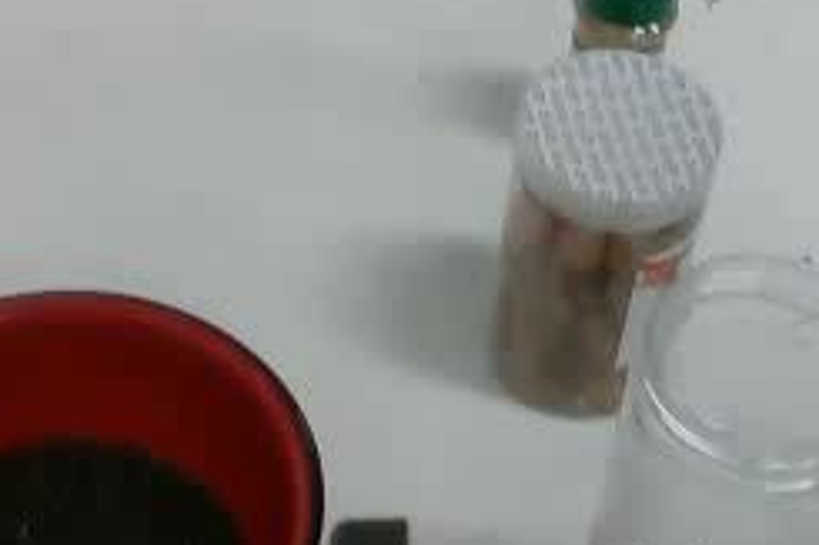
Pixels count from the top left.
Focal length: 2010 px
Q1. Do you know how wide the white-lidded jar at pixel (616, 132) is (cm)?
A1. 5.7cm

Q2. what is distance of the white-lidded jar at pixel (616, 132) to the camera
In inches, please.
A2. 24.6in

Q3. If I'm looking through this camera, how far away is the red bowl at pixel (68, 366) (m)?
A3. 0.649m

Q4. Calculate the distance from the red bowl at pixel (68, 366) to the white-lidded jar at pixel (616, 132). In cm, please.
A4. 19.1cm

